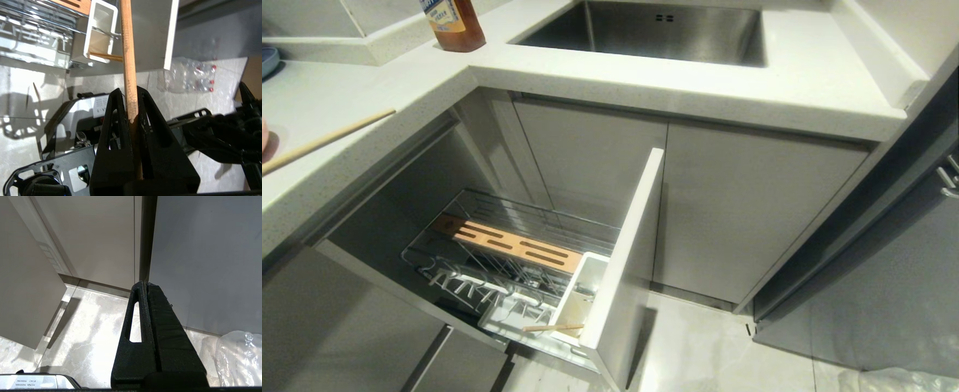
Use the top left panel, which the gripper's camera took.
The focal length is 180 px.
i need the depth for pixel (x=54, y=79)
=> 39.4 inches
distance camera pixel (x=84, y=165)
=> 19.0 inches
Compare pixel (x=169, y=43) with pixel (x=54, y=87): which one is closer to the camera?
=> pixel (x=169, y=43)
